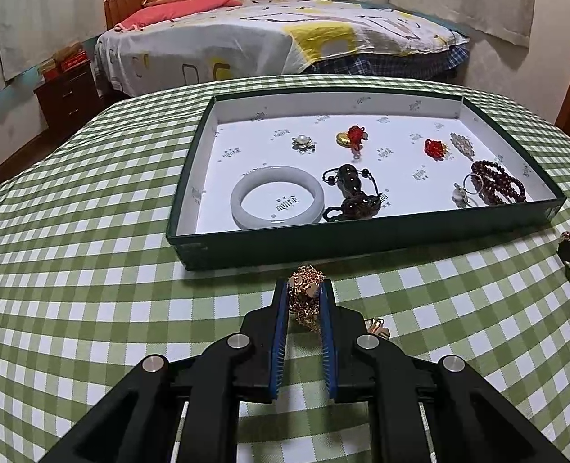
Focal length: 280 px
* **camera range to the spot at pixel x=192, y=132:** 29.7cm
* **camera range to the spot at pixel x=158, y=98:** 44.0cm
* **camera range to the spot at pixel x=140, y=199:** 22.3cm
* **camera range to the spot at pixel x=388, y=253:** 17.5cm
